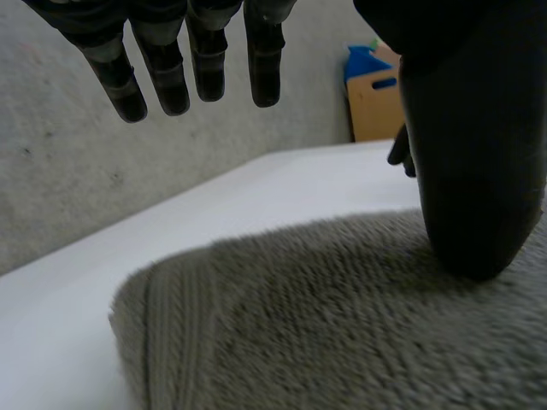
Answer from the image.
pixel (x=46, y=382) distance from lens	0.23 metres
pixel (x=372, y=169) farther than pixel (x=121, y=396) by	0.37 metres
pixel (x=161, y=220) range from camera	0.54 metres
